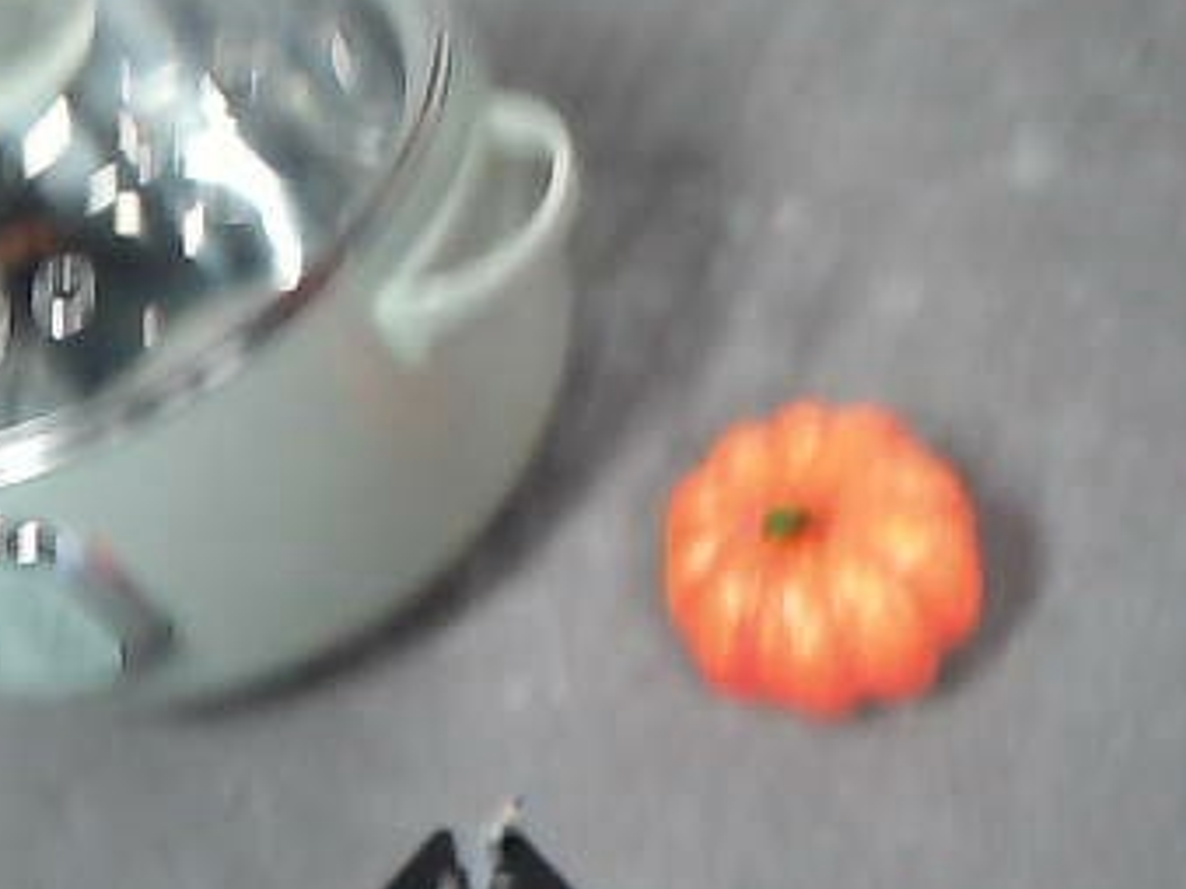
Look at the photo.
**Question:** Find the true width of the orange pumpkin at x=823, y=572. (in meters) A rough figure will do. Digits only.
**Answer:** 0.08

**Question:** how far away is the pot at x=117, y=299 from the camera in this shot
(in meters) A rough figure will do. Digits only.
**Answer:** 0.54

